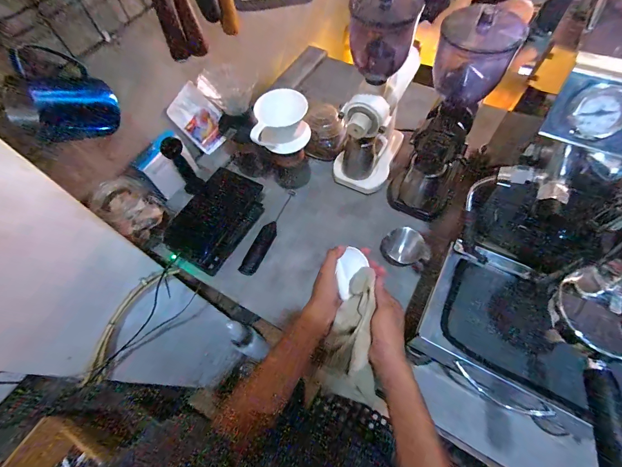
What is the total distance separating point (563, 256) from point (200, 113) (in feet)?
2.43

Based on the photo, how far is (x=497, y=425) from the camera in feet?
1.62

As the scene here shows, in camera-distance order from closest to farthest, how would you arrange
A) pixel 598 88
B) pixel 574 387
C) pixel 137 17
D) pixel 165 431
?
1. pixel 598 88
2. pixel 574 387
3. pixel 137 17
4. pixel 165 431

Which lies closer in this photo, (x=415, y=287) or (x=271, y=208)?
(x=415, y=287)

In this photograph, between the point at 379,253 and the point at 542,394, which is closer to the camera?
the point at 542,394

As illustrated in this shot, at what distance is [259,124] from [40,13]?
326 millimetres

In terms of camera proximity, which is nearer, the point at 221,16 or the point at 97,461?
the point at 221,16

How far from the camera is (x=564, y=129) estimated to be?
291 mm

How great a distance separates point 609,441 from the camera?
0.959ft

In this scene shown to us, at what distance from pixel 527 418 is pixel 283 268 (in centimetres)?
48.4

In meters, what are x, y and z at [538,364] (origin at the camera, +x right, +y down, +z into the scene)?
(0.268, 0.155, 0.364)

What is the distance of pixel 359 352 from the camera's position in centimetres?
46.8

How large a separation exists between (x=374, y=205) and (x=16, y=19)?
649 millimetres

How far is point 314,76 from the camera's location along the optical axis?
92.1 centimetres

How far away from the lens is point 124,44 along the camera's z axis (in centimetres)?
55.9

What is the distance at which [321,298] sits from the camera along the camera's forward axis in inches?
20.30

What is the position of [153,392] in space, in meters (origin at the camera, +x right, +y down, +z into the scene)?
(-0.381, 0.384, 0.765)

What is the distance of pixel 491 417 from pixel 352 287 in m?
0.30

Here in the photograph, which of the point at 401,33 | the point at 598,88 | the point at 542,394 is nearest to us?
the point at 598,88

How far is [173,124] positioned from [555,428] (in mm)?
907

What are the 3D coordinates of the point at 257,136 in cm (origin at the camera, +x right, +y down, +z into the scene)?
(-9.5, -17.2, 55.4)

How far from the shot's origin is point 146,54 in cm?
61.2

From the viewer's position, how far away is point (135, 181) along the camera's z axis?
2.160 ft
